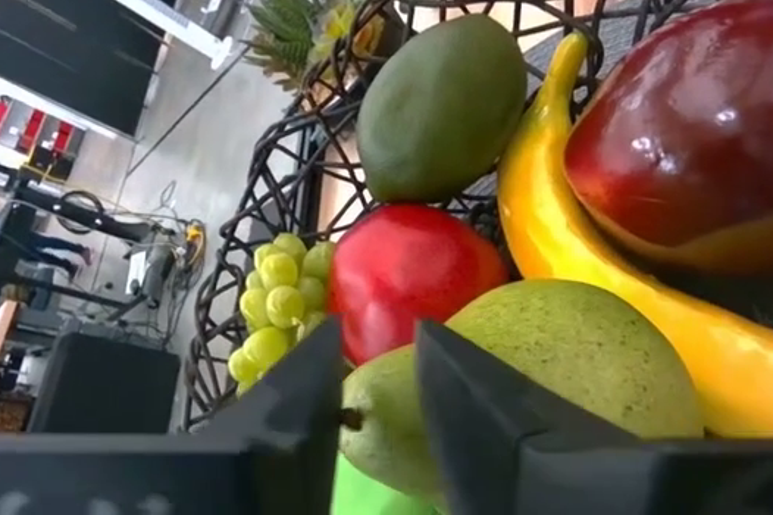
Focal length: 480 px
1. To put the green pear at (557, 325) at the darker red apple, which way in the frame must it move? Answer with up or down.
up
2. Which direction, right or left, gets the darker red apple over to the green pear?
left
